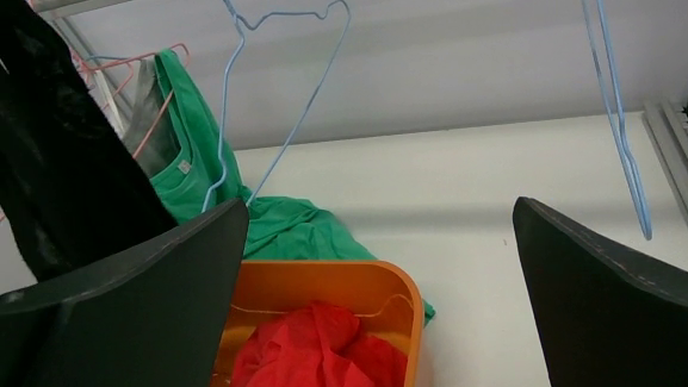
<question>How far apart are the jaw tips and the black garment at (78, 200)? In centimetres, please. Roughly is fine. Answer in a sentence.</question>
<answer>That's about 27 cm.</answer>
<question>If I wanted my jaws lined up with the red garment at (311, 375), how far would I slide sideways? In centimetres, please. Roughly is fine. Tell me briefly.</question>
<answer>Should be 7 cm left.</answer>
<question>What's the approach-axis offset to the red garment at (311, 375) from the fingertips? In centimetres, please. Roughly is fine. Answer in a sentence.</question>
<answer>I'd say 5 cm.</answer>
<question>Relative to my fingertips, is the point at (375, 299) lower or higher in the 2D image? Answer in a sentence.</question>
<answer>In the 2D image, the point at (375, 299) appears lower than the fingertips.</answer>
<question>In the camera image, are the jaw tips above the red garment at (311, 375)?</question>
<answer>Yes.</answer>
